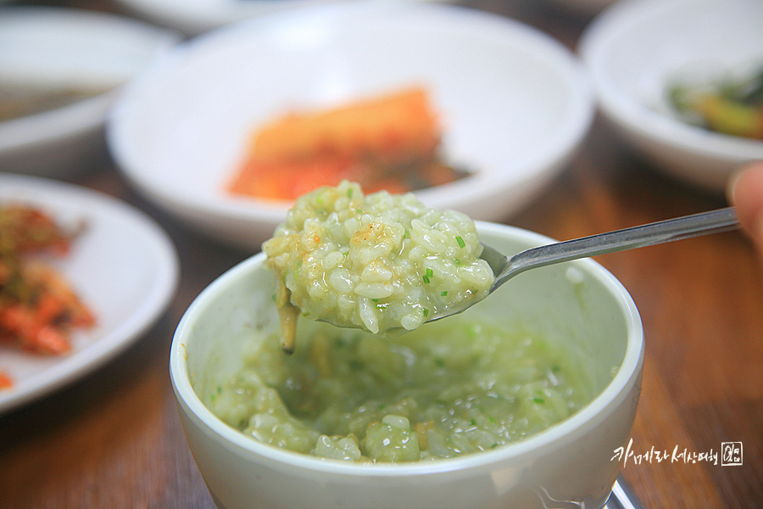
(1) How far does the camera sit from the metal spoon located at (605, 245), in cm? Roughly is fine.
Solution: 22 cm.
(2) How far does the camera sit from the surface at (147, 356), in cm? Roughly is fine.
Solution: 31 cm.
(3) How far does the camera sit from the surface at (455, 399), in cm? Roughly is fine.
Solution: 24 cm.
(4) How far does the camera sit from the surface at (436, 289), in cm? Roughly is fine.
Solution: 22 cm.
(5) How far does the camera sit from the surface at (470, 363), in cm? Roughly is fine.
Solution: 25 cm.
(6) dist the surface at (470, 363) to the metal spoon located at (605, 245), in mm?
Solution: 53 mm.
